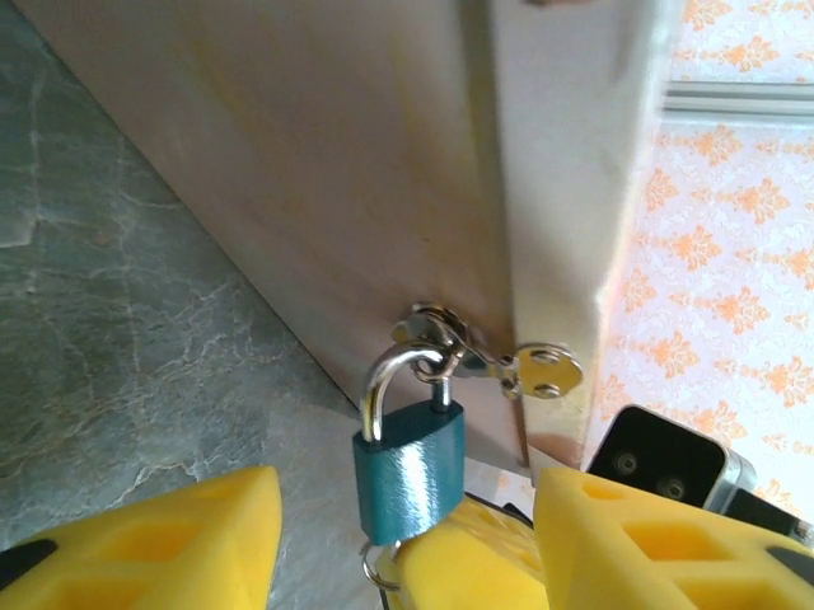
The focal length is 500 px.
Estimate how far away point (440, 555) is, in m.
0.11
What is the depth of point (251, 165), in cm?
8.7
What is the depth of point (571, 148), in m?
0.06
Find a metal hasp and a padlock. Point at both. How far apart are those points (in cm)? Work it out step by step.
Metal hasp: at (543, 371), depth ≈ 9.4 cm
Padlock: at (408, 451), depth ≈ 9.9 cm
Offset in the image plane ≈ 3.0 cm
Depth offset = 9.9 - 9.4 = 0.5 cm
Total distance = √(offset in the image plane² + depth offset²) = √(3.0² + 0.5²) = 3.0 cm
